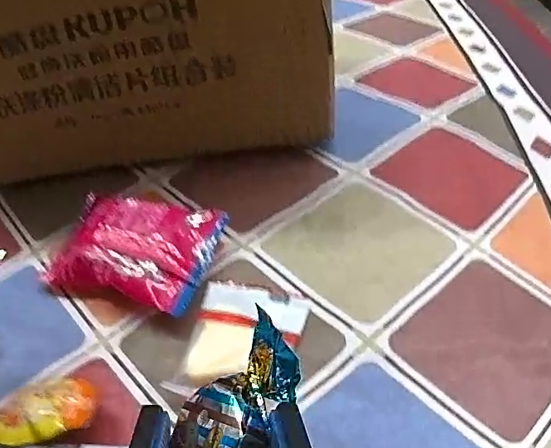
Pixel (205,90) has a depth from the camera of twenty-five centimetres.
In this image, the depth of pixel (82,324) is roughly twenty centimetres.
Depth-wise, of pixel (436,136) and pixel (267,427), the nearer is pixel (267,427).
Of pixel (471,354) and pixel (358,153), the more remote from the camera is pixel (358,153).
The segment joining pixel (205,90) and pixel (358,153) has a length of nine centimetres.
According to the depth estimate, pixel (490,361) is eighteen centimetres from the camera.
